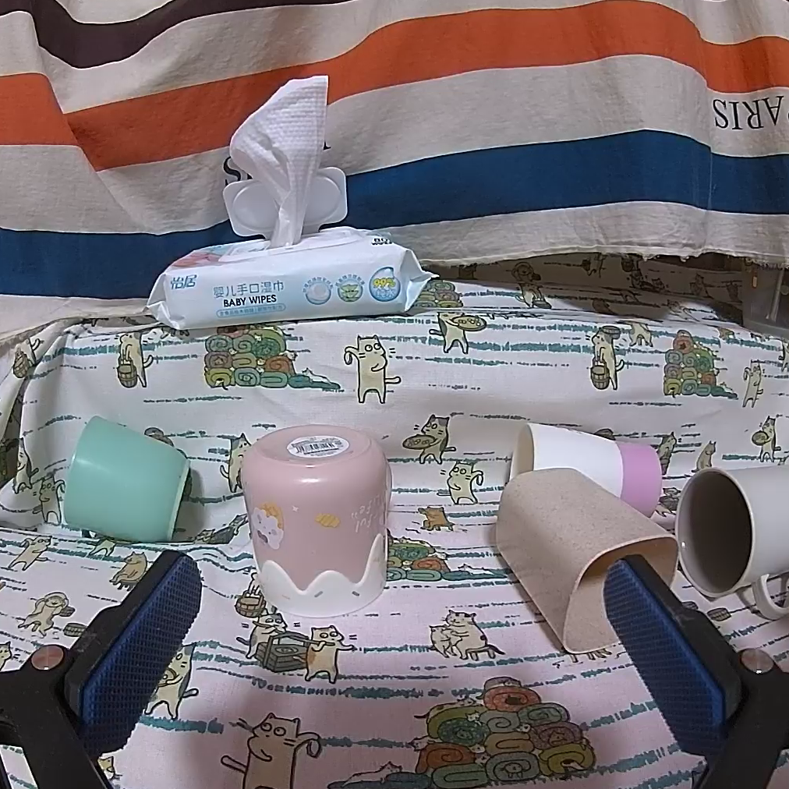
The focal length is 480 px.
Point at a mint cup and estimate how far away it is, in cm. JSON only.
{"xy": [126, 481], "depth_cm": 30.9}
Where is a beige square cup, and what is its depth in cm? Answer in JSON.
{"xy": [564, 527], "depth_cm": 23.5}
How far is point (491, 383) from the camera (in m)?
0.372
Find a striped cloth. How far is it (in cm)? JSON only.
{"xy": [546, 72], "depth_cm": 33.9}
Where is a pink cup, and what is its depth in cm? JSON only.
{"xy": [316, 488], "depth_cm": 23.6}
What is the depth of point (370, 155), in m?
0.392
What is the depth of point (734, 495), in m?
0.272
